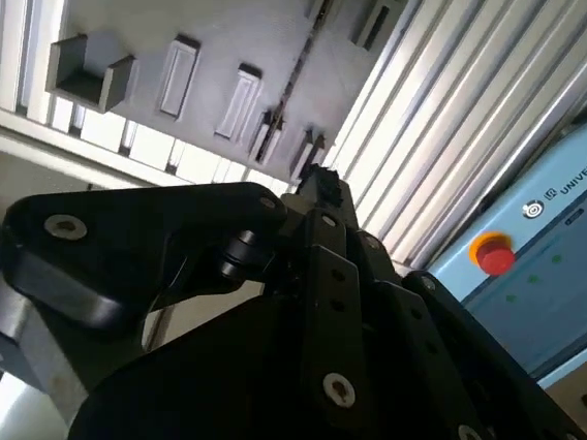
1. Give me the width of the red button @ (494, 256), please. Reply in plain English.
The span of the red button @ (494, 256) from edge to edge is 2.7 centimetres.
